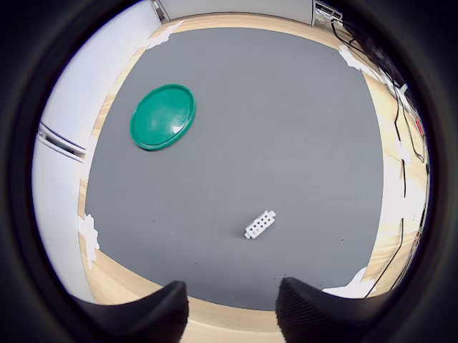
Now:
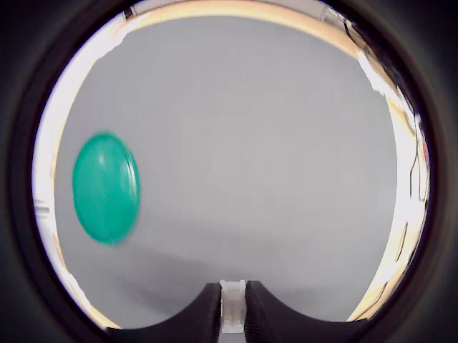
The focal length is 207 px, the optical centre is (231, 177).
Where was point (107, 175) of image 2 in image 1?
[170, 105]
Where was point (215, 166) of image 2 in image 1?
[243, 95]
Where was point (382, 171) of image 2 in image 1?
[358, 107]
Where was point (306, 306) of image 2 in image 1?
[319, 204]
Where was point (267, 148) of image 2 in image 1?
[272, 87]
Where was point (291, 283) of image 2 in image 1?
[300, 172]
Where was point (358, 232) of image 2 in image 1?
[347, 142]
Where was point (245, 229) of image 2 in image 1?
[263, 127]
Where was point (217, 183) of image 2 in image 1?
[244, 103]
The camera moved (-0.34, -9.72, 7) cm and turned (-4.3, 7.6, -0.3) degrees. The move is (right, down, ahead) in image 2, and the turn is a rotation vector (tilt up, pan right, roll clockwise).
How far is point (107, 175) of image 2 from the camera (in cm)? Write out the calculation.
Match in image 1: (170, 105)
Lens distortion: too large to triangulate
Depth by eye ≈ 12.3 cm
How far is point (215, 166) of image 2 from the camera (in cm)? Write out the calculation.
Match in image 1: (243, 95)
Lens distortion: too large to triangulate
Depth by eye ≈ 12.7 cm
